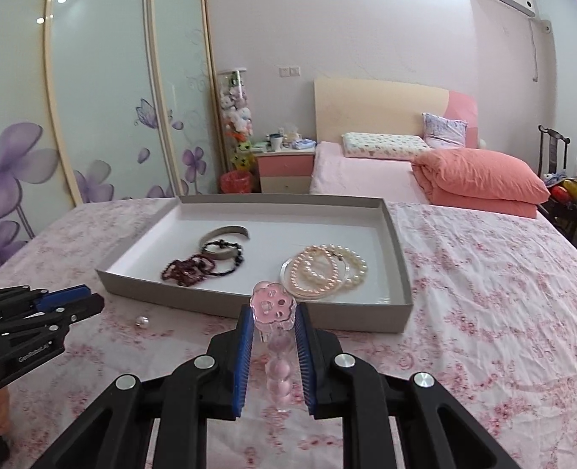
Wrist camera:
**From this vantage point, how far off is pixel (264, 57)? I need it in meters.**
1.856m.

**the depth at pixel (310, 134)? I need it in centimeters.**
215.6cm.

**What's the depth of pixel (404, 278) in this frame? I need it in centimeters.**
21.3cm.

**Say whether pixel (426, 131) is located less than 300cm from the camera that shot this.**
Yes.

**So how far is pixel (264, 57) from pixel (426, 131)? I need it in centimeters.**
146.9cm.

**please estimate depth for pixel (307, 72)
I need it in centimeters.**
188.4cm.

